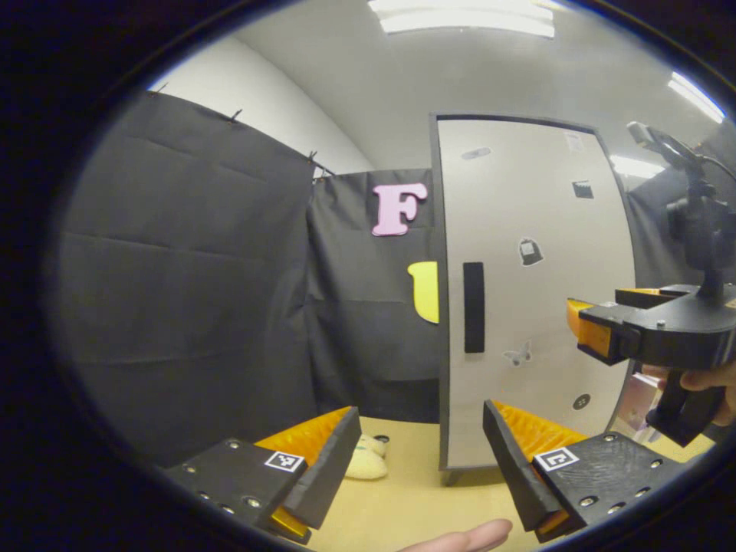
Q1. distance from camera to pixel <359, 307>?
a. 44.2 inches
b. 27.0 inches
c. 16.5 inches
d. 72.3 inches
A1. a. 44.2 inches

Q2. Now determine: pixel <345, 305> or pixel <242, 221>, which is farther from the camera?
a. pixel <345, 305>
b. pixel <242, 221>
A2. a. pixel <345, 305>

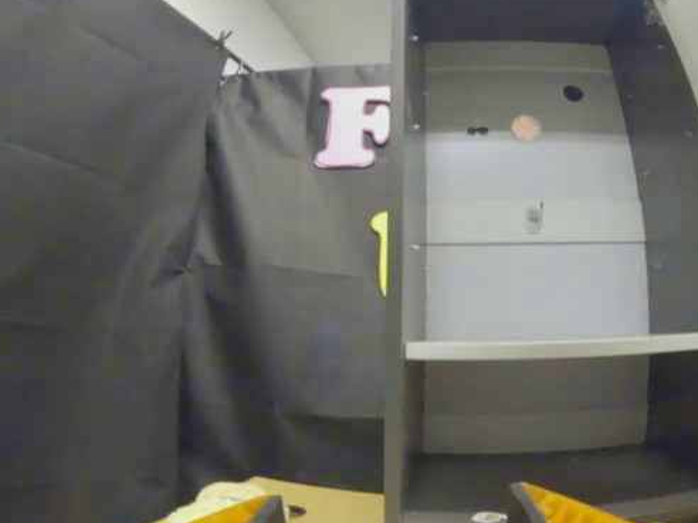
Q3. distance from camera to the dark cabinet located at <544, 241>?
a. 26.6 inches
b. 6.8 inches
c. 13.4 inches
d. 3.4 inches
A3. a. 26.6 inches

Q4. Now determine: pixel <172, 64> or pixel <597, 152>, which is farther from the camera?
a. pixel <172, 64>
b. pixel <597, 152>
A4. a. pixel <172, 64>

